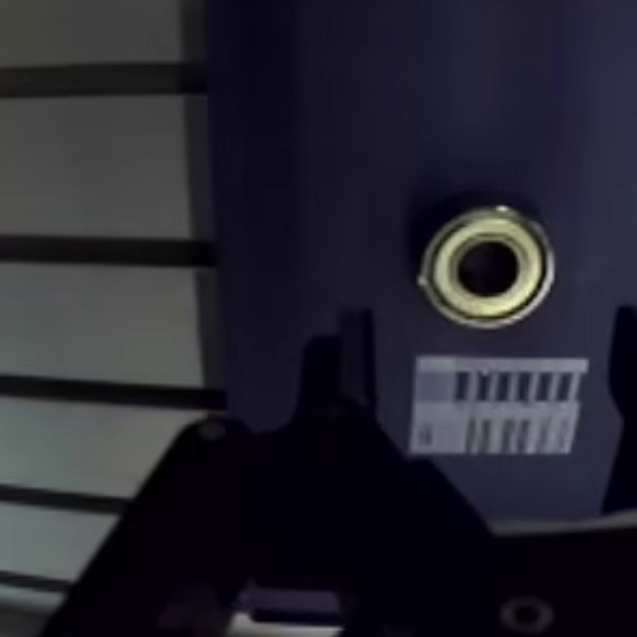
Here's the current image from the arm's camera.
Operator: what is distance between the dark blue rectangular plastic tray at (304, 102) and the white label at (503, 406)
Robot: The distance from the dark blue rectangular plastic tray to the white label is 10.7 centimetres.
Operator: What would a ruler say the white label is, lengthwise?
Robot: The longest side of the white label is approximately 5.1 centimetres.
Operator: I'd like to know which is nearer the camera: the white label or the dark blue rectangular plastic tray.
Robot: Measured from the camera, the closer of the white label and the dark blue rectangular plastic tray is the dark blue rectangular plastic tray.
